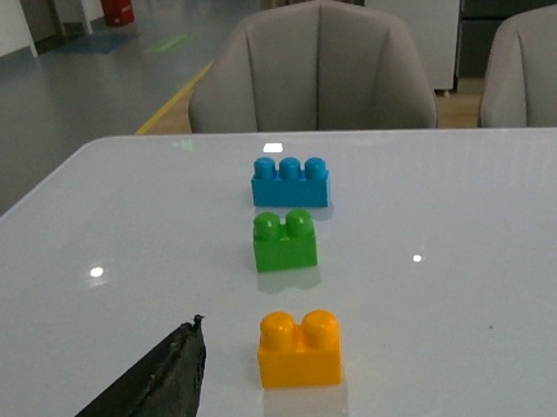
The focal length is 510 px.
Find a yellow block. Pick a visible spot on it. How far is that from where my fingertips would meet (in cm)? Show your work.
Where the fingertips would meet: at (397, 314), depth ≈ 10.2 cm
Yellow block: at (301, 349), depth ≈ 38.1 cm
Forward = object depth - fingertip depth = 38.1 - 10.2 = 27.9 cm
Right of the fingertips ≈ -4.7 cm
Down from the fingertips ≈ 8.6 cm
Straight-line distance = √(forward² + right² + down²) = √(27.9² + (-4.7)² + 8.6²) = 29.6 cm
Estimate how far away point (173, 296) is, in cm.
50.9
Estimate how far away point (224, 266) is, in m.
0.549
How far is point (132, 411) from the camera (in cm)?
7.4
